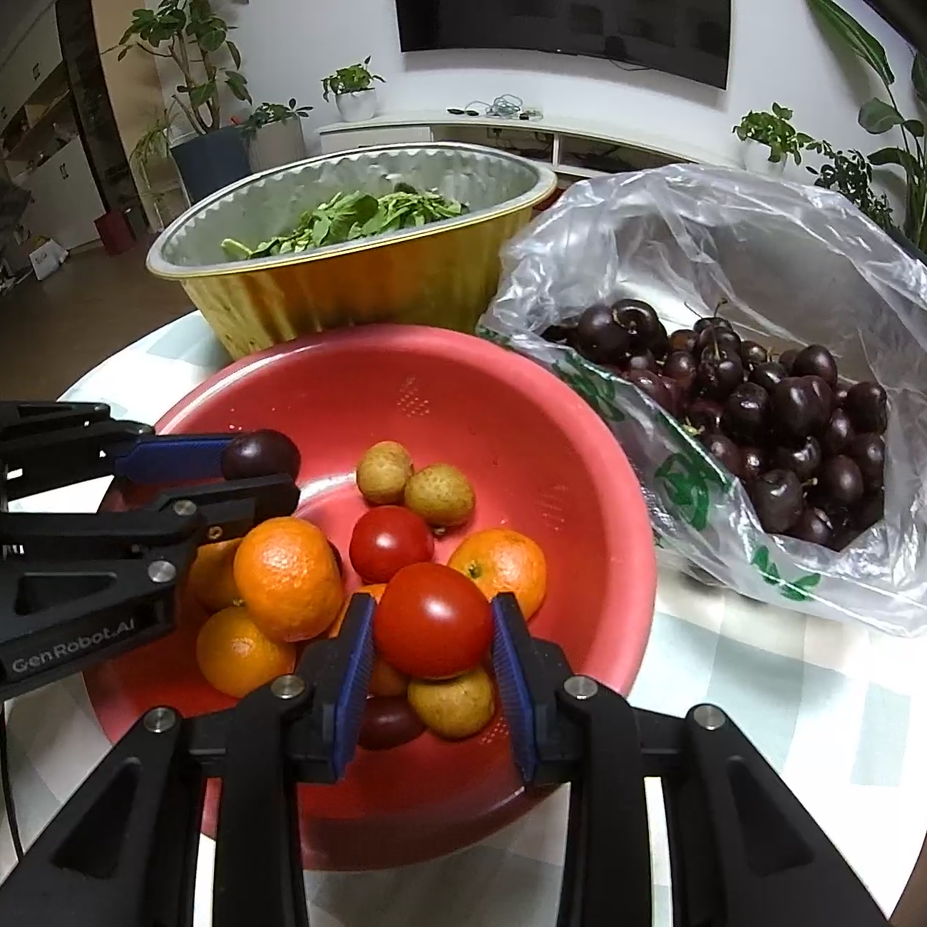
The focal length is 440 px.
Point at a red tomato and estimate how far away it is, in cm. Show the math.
Location: (431, 616)
Endpoints: (381, 597), (486, 650)
Apparent span = sqrt((486 - 381)**2 + (650 - 597)**2) = 118 px
Physical span ~ 3.0 cm
Distance from the camera = focal length * physical span / apparent span = 440 * 3.0 / 118 = 11.2 cm
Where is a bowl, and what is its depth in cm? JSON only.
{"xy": [546, 468], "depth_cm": 15.4}
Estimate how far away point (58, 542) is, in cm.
7.7
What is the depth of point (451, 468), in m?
0.176
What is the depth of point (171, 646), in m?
0.136
